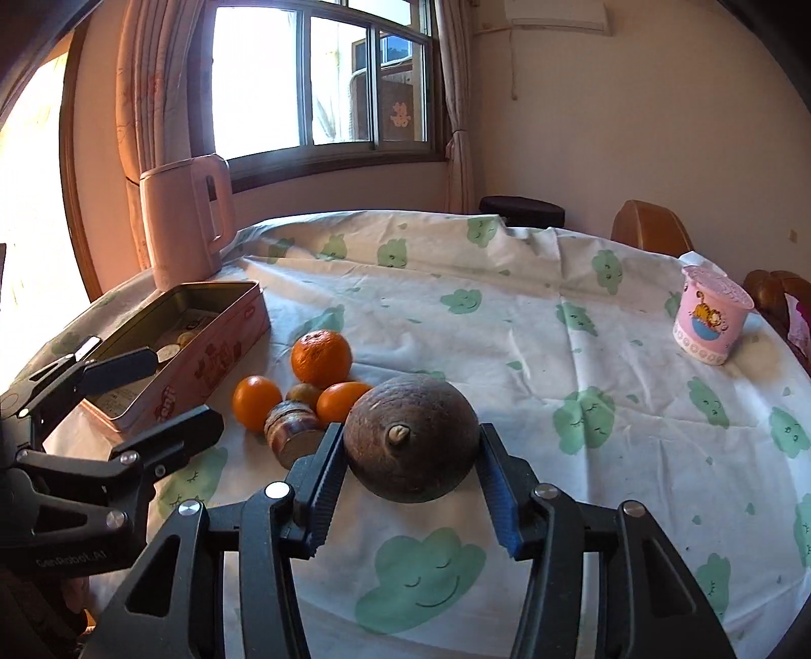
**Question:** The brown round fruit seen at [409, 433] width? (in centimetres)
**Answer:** 4.4 centimetres.

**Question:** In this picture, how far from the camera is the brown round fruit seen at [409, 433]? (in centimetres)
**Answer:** 8.8 centimetres.

